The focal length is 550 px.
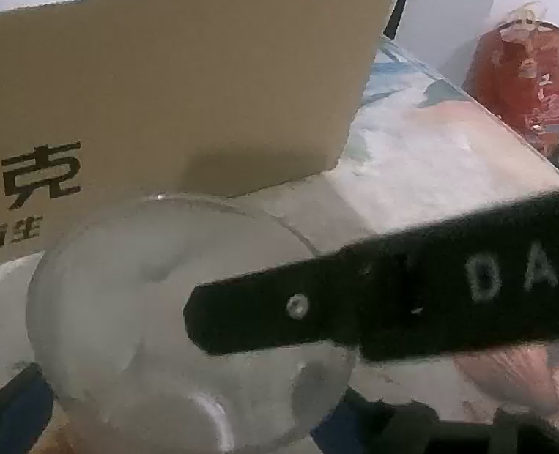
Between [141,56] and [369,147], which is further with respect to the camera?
[369,147]

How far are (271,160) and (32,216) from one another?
127mm

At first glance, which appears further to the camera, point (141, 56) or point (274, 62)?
point (274, 62)

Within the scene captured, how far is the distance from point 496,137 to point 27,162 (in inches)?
14.56

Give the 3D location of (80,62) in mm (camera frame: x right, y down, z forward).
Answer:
(-66, -57, 173)

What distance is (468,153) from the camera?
1.304ft

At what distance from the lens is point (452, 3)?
4.515ft

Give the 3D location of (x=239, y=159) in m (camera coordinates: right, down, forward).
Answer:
(-0.019, -0.033, 0.268)

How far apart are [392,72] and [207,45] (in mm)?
292

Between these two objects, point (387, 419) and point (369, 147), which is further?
point (369, 147)

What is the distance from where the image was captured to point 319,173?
322 mm

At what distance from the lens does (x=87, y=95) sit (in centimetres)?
18.4

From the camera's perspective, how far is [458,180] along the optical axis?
1.214ft

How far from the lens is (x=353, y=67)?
267 millimetres

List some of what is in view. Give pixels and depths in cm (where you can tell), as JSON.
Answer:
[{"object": "clear glass cup", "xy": [171, 332]}, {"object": "red bag", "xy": [527, 76], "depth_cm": 130.8}, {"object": "open cardboard box", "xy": [25, 127], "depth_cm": 17.6}]

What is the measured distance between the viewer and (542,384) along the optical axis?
259mm

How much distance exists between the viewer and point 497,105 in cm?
137.3

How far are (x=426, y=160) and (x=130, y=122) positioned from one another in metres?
0.233
